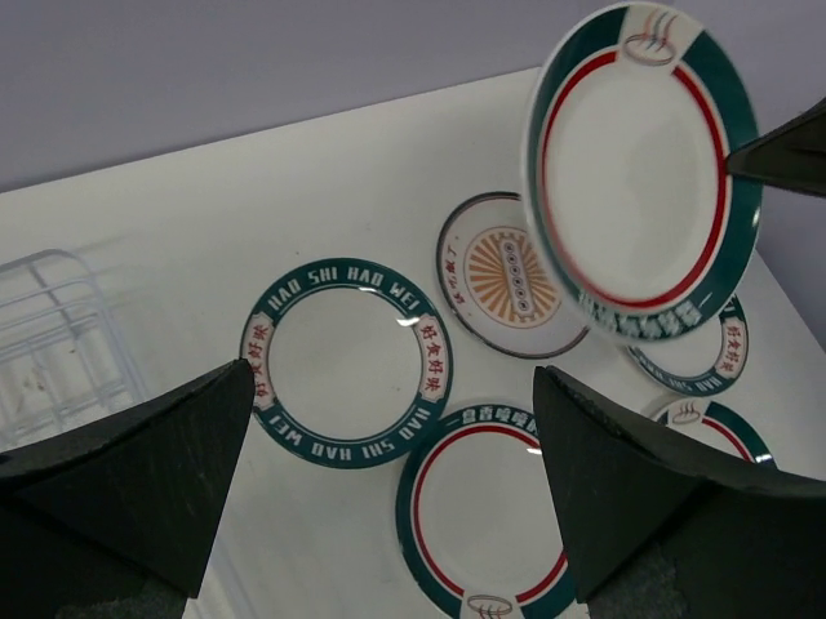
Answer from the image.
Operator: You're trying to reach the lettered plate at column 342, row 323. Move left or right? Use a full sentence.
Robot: Compared with the jaws, the lettered plate at column 342, row 323 is off to the left.
